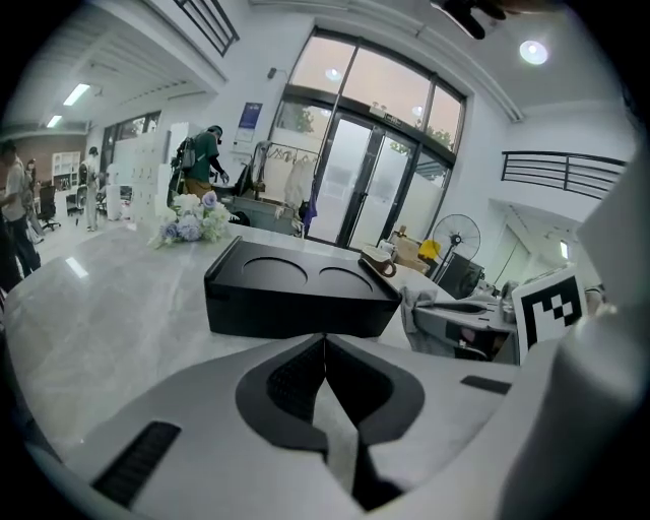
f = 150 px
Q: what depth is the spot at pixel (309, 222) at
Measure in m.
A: 2.562
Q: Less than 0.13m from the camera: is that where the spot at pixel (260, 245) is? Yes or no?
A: no
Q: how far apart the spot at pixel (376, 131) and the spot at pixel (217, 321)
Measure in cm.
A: 321.1
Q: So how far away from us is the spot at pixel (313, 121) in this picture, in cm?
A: 206.2
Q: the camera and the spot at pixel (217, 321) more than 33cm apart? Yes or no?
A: no
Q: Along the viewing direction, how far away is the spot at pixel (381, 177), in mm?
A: 2465
